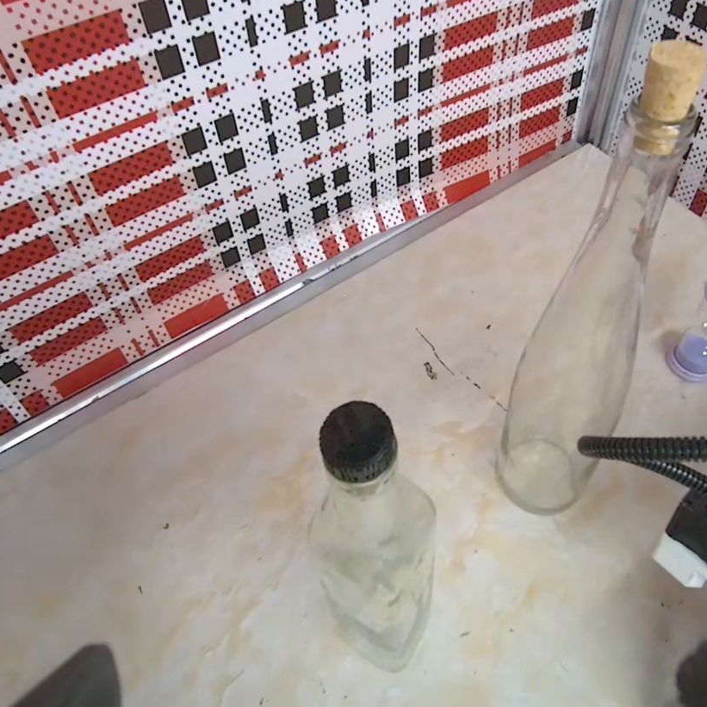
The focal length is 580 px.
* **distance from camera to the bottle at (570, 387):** 36 cm.
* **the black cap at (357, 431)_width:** 3 cm.
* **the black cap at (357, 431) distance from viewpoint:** 22 cm.
